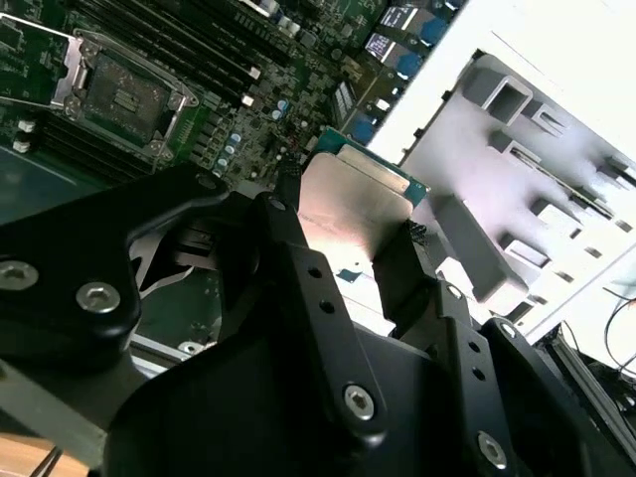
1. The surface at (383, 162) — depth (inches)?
Approx. 5.5 inches.
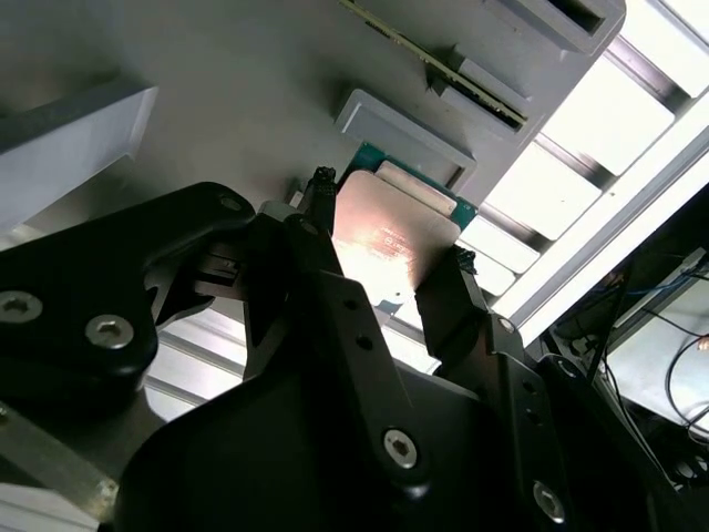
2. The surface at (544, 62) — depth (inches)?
Approx. 6.5 inches.
